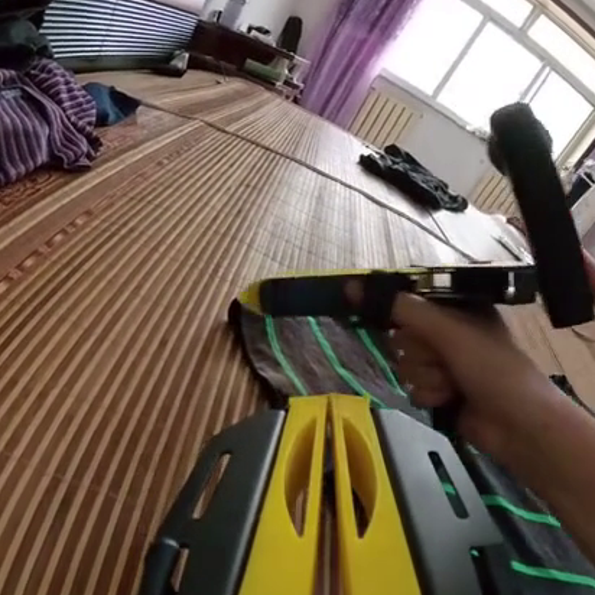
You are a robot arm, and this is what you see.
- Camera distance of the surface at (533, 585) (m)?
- 0.303 m
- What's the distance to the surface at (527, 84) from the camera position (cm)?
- 455.6 cm
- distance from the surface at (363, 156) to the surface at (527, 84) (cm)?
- 462.4 cm
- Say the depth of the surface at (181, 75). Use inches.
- 65.8 in
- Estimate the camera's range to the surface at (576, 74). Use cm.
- 438.3 cm
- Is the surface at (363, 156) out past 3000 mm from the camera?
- no
